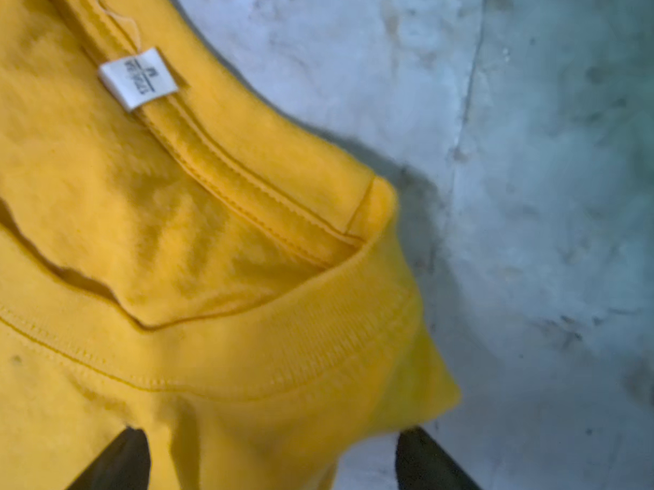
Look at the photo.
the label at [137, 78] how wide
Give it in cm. 1.7 centimeters
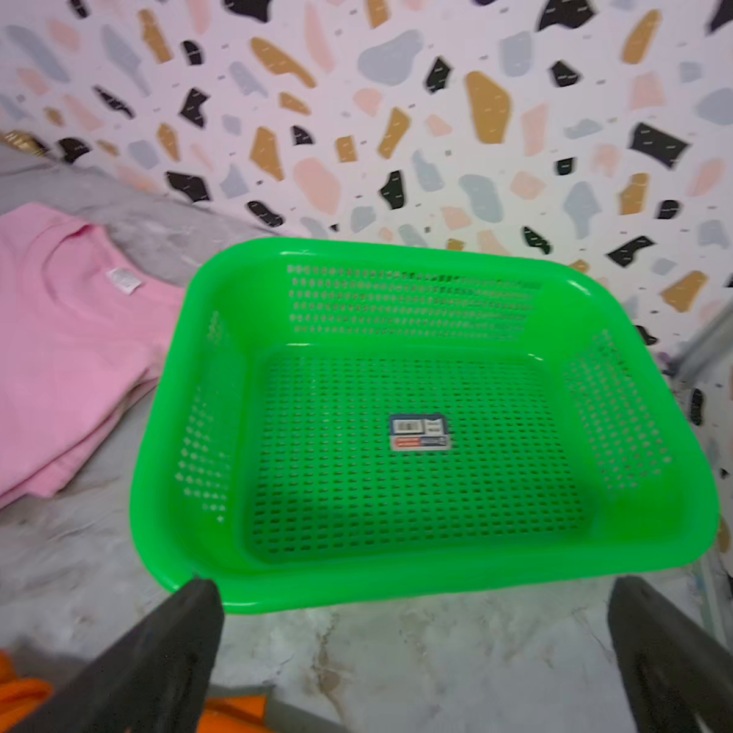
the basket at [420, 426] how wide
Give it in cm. 26.0 centimeters
